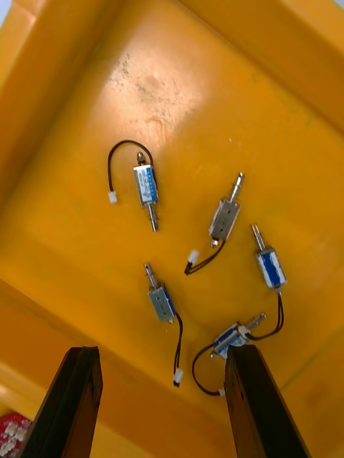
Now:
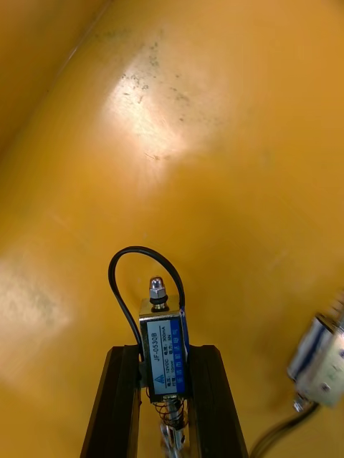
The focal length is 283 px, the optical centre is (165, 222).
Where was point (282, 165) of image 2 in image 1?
[195, 120]
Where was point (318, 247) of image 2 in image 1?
[218, 162]
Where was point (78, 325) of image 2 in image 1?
[96, 216]
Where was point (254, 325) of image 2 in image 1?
[189, 207]
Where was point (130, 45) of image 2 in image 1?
[112, 63]
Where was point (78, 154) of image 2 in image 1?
[90, 122]
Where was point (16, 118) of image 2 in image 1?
[57, 105]
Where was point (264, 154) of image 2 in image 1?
[185, 115]
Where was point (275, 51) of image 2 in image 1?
[186, 62]
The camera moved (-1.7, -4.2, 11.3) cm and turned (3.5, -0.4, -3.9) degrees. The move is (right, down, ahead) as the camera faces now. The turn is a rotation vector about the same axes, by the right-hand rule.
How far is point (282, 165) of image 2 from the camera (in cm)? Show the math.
Match in image 1: (195, 120)
Lens distortion: small
Corrected for the turn = (195, 120) rotated by (-3.5, 0.4, 3.9) degrees = (203, 141)
Shift in x = 203 - 282 = -79 px
Pixels from centre = 203 - 165 = 38 px
Depth = (focal length × move right - pixels from centre × move ahead) / shift = (283 × (-1.7) - 38 × 11.3) / (-79) = (-481.1 - 429.4) / (-79) = -910.5 / (-79) = 11.5 cm
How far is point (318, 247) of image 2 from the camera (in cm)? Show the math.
Match in image 1: (218, 162)
Lens distortion: small
Corrected for the turn = (218, 162) rotated by (-3.5, 0.4, 3.9) degrees = (223, 184)
Shift in x = 223 - 318 = -95 px
Pixels from centre = 223 - 165 = 58 px
Depth = (focal length × move right - pixels from centre × move ahead) / shift = (283 × (-1.7) - 58 × 11.3) / (-95) = (-481.1 - 655.4) / (-95) = -1136.5 / (-95) = 12.0 cm
